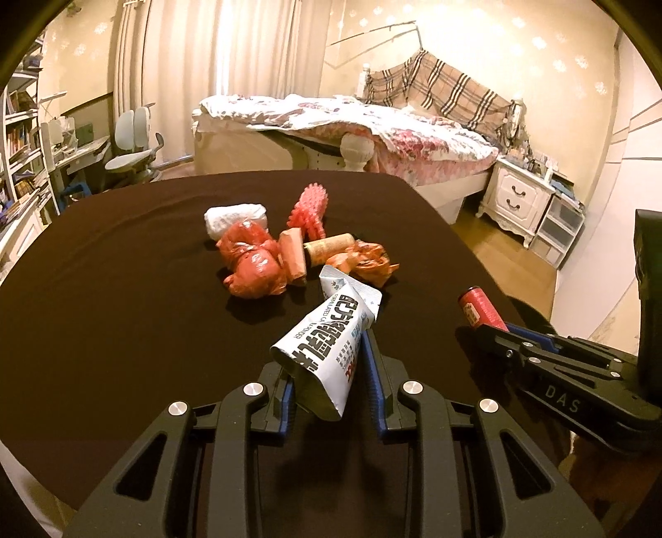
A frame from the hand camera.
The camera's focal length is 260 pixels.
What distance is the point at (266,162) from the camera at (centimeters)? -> 94.9
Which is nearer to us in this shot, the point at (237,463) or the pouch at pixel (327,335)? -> point at (237,463)
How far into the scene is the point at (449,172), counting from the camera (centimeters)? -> 107.6
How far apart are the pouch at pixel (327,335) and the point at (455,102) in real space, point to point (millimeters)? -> 2534
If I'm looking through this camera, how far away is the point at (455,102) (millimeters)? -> 1682
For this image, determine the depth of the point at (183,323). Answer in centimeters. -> 17.0
